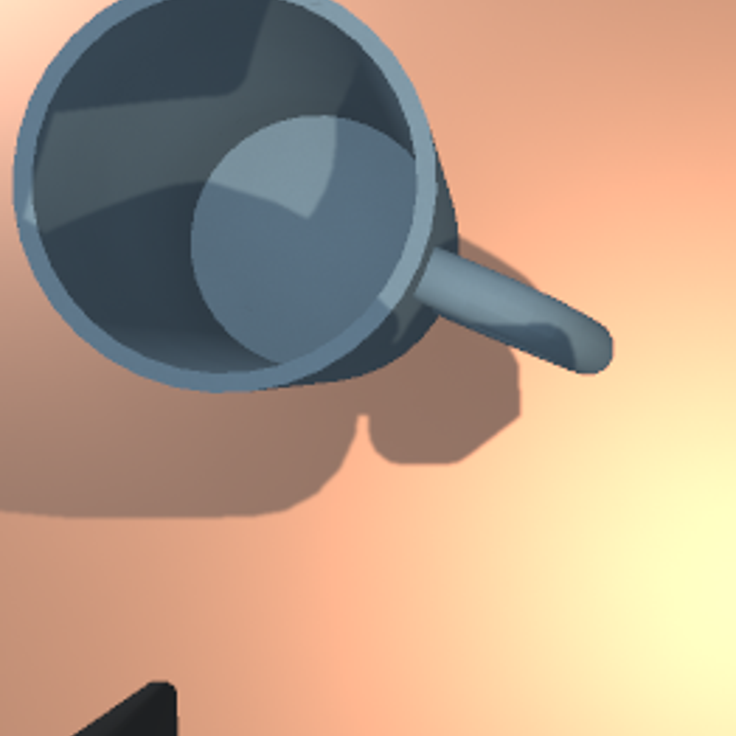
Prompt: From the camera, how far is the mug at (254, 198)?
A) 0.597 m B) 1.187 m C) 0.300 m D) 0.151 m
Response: C

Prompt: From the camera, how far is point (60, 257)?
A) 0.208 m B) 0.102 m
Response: A

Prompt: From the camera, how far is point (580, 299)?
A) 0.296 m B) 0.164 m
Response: A

